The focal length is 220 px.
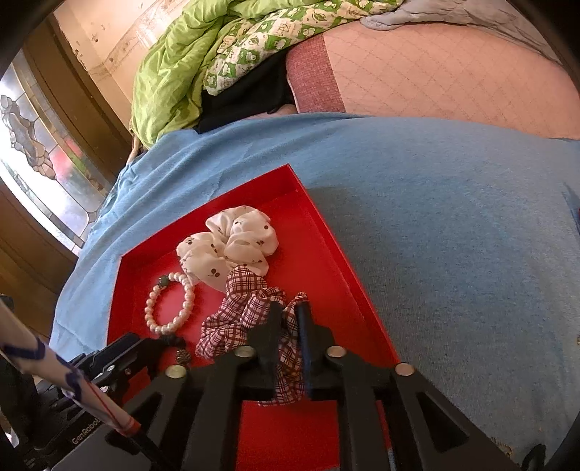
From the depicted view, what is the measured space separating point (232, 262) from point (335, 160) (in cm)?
17.6

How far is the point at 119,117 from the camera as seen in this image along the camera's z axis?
0.68 meters

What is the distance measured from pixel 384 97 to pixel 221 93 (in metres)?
0.34

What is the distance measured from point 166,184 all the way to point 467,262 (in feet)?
1.41

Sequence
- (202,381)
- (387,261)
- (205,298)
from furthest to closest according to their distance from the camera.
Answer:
(205,298), (387,261), (202,381)

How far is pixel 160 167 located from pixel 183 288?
294 mm

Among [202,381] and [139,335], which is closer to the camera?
[202,381]

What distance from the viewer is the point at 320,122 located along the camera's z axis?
0.32m

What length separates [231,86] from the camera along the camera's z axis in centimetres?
38.1

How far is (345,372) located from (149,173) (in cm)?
56.4

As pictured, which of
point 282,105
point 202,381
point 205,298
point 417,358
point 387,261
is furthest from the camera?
point 282,105

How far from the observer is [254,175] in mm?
284

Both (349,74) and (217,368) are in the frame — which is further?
(349,74)

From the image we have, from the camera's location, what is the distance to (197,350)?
0.13 meters

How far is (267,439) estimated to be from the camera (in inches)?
4.17

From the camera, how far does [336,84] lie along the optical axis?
0.30 m

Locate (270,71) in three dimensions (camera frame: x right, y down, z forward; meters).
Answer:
(-0.031, -0.364, 0.346)

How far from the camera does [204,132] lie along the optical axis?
42.2cm

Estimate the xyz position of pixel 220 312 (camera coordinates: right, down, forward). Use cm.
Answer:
(-4.5, 4.3, 14.3)

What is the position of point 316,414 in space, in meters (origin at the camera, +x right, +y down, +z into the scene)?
(0.019, 0.101, 0.109)

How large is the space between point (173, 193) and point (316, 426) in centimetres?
36.7

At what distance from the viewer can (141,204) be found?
13.50 inches
